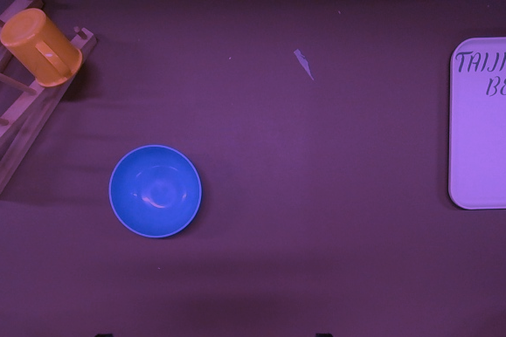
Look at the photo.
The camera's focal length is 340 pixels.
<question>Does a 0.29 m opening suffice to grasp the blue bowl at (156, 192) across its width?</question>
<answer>Yes.</answer>
